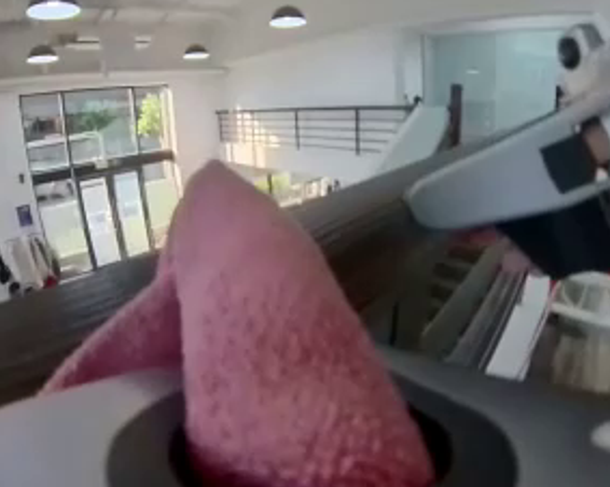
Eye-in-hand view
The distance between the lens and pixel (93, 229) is 6.63 metres.
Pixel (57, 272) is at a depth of 6.00 metres.
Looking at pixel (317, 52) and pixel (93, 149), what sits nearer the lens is pixel (317, 52).
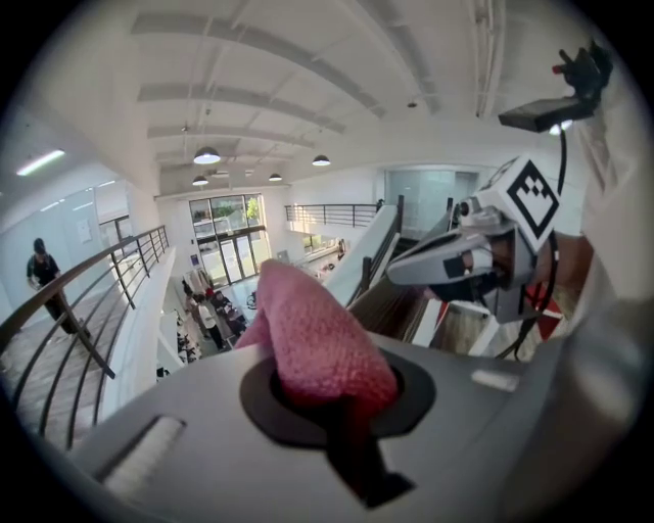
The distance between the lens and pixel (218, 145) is 3.78 metres.
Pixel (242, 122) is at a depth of 3.04 metres.
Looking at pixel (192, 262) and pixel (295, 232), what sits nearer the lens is pixel (192, 262).
